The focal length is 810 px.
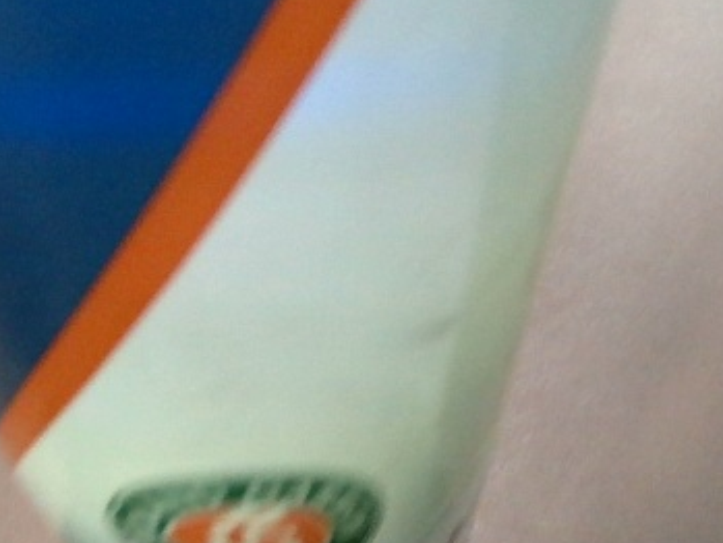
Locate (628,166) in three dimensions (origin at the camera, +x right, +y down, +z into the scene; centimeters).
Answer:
(9.7, -3.8, 29.5)

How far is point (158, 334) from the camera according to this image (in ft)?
0.231

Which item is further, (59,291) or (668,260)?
(668,260)

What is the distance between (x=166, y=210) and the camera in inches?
2.52

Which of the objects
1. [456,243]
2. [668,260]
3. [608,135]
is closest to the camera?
[456,243]

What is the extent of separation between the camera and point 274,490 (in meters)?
0.085

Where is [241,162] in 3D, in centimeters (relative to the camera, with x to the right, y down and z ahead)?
(-0.9, -0.8, 6.3)

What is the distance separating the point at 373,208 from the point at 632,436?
17.7cm

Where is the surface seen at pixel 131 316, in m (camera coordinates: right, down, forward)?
(-0.020, 0.004, 0.069)

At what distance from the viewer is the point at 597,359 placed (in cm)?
23.9

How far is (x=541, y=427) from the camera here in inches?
8.80

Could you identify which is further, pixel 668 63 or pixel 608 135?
pixel 668 63

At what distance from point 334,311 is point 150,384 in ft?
0.060

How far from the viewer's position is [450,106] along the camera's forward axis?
70 millimetres

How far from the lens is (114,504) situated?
0.085 meters

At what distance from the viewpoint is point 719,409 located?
0.749ft

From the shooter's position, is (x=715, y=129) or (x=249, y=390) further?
(x=715, y=129)

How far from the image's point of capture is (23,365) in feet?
0.246

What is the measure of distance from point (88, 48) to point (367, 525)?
0.063 meters

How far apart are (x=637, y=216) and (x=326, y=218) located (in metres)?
0.233

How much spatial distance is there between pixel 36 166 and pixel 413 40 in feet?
0.101

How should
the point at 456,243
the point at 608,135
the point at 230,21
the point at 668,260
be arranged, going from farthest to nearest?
the point at 608,135 → the point at 668,260 → the point at 456,243 → the point at 230,21
